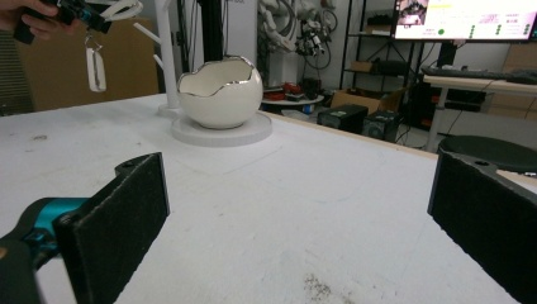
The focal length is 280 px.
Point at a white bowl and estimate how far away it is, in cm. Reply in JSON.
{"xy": [226, 88], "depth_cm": 38.3}
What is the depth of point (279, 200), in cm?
27.3
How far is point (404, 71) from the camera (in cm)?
263.6
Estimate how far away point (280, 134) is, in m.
0.454
